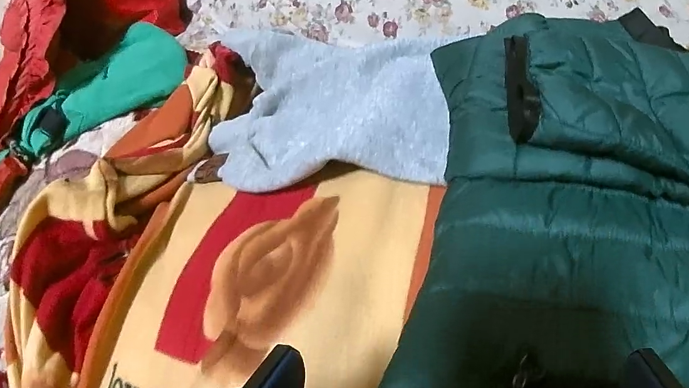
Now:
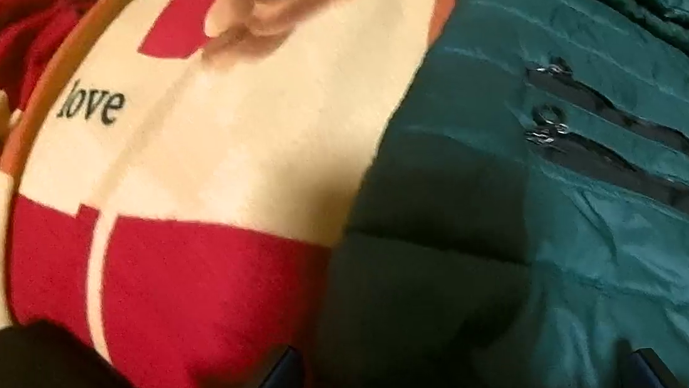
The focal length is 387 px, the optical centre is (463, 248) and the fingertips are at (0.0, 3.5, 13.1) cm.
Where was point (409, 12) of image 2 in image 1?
[383, 297]
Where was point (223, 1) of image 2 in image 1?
[217, 290]
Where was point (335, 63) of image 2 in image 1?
[314, 386]
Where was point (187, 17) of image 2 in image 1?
[190, 308]
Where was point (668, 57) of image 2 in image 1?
out of view
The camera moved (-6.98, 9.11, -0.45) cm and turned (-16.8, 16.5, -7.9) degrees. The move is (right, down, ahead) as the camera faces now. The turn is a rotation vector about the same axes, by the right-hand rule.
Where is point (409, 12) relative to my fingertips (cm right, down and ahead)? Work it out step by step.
Match in image 1: (383, 297)
Lens distortion: significant, but it mostly cancels in the depth
With the camera's turn undone = (383, 297) rotated by (16.8, -16.5, 7.9) degrees = (255, 160)
Shift in x = 255 - 409 = -154 px
Pixels from centre = 255 - 463 = -208 px
Depth = (focal length × move right - pixels from centre × move ahead) / shift = (387 × (-6.98) - (-208) × (-0.45)) / (-154) = (-2701.26 - 93.6) / (-154) = -2794.86 / (-154) = 18.1 cm
Right of the camera ≈ -2.9 cm
Down from the camera ≈ -12.8 cm
Offset = (right, down, depth) - fingertips = (-2.9, -12.8, 18.1) - (0.0, 3.5, 13.1) = (-2.9, -16.3, 5.0) cm
Between the fingers? no
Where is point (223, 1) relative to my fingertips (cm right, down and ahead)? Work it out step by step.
Match in image 1: (217, 290)
Lens distortion: too large to triangulate
Depth by eye ≈ 15.9 cm
Right of the camera ≈ -14.0 cm
Down from the camera ≈ -14.5 cm
Offset = (right, down, depth) - fingertips = (-14.0, -14.5, 15.9) - (0.0, 3.5, 13.1) = (-14.0, -18.0, 2.8) cm
Between the fingers? no
